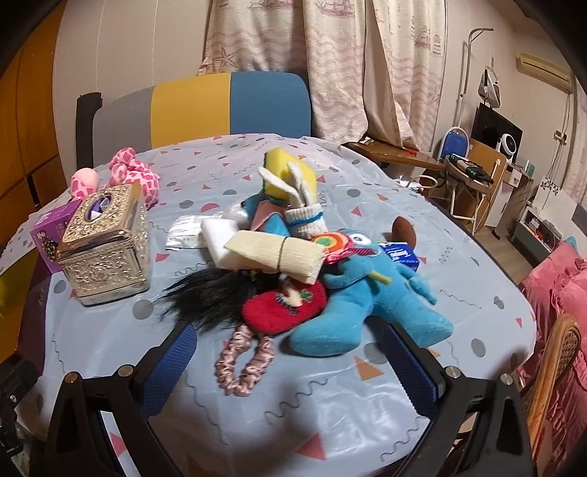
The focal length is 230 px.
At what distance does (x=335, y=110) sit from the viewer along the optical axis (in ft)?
2.989

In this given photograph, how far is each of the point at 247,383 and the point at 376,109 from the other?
1.299 m

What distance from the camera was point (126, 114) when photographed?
70.4 centimetres

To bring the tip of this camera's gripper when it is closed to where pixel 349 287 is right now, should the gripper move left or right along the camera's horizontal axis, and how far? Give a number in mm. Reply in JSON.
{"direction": "right", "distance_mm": 64}

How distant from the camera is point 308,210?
28.0 cm

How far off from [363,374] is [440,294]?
0.193 metres

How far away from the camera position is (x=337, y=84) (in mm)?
841

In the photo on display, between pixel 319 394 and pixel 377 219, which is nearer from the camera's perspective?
pixel 319 394

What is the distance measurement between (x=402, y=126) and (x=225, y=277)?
4.086 feet

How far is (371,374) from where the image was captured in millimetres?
195

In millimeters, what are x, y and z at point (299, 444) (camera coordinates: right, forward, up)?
(10, 143, -161)

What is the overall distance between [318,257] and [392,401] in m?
0.169

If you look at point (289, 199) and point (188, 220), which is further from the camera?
point (188, 220)

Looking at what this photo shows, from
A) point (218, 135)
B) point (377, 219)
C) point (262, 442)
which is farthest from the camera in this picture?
point (218, 135)

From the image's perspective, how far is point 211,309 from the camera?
0.231m

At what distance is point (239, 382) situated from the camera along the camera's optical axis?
0.581 feet

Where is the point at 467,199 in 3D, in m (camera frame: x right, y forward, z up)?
(1.541, 1.433, 0.483)

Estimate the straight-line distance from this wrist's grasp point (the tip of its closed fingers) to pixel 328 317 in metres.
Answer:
0.088

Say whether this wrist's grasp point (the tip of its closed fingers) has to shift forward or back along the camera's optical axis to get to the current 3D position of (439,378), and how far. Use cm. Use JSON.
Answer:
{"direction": "back", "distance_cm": 7.1}

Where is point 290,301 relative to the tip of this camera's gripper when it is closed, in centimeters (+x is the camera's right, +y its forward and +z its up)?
(0.1, 10.2, -1.0)

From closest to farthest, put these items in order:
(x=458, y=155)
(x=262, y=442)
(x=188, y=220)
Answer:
(x=262, y=442) < (x=188, y=220) < (x=458, y=155)

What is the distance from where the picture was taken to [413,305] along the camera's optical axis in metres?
0.206

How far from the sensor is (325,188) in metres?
0.505

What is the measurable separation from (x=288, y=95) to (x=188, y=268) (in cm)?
94.1

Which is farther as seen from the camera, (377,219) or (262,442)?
(377,219)

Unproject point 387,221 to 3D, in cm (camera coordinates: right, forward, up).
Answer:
(20.7, 43.4, 7.2)

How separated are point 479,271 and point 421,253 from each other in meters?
0.148
